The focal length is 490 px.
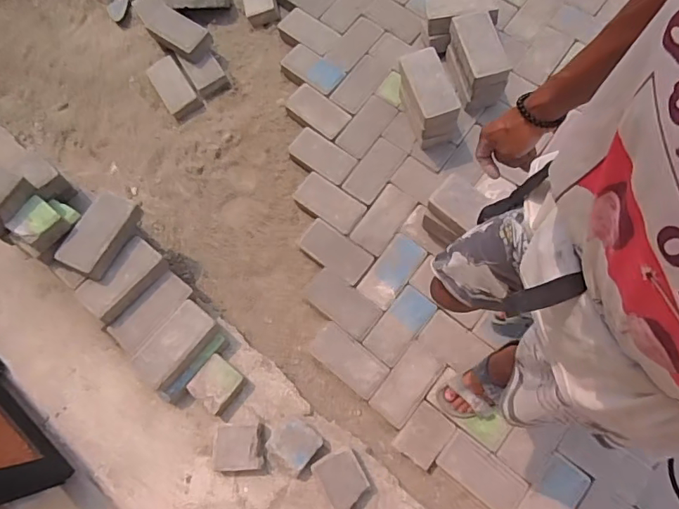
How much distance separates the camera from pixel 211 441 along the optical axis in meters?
1.207

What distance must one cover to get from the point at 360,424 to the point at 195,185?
0.837m

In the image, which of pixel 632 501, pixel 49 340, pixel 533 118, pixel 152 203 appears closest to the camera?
pixel 533 118

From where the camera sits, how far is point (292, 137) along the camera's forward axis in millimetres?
1452

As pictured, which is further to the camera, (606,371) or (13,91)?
(13,91)

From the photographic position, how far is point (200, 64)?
151.6 cm

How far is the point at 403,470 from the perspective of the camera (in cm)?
123.2

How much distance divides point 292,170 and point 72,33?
94.5 centimetres

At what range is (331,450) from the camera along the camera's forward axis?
119.7 centimetres

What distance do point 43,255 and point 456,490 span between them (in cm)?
111.9

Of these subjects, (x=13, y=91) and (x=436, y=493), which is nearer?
(x=436, y=493)

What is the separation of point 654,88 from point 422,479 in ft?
3.834

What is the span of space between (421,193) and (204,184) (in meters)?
0.659

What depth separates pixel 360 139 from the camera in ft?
4.605

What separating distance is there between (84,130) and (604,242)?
159.0 cm

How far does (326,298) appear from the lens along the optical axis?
133.5cm

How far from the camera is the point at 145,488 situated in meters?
1.174

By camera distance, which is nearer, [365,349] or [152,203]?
[365,349]

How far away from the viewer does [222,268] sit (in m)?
1.389

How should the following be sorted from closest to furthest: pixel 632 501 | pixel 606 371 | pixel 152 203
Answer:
pixel 606 371, pixel 632 501, pixel 152 203

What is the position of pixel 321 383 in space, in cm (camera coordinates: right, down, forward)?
(-4.6, 33.3, 129.9)

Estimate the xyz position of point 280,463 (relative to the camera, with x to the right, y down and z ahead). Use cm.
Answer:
(-13.8, 49.2, 119.8)

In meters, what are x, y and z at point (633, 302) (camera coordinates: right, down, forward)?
(0.197, 0.031, 0.328)
